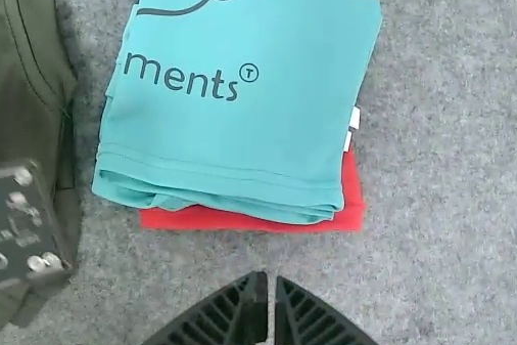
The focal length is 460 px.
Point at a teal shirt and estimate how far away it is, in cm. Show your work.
Position in the image: (238, 99)
Edge pixels: (111, 76), (356, 102)
Span in the image = sqrt((356 - 111)^2 + (102 - 76)^2) = 246 px
Actual span ≈ 14.4 cm
Distance from the camera = focal length * actual span / span in the image = 460 * 14.4 / 246 = 26.9 cm
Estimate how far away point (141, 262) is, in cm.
29.3
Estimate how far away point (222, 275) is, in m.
0.308
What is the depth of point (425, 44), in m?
0.362
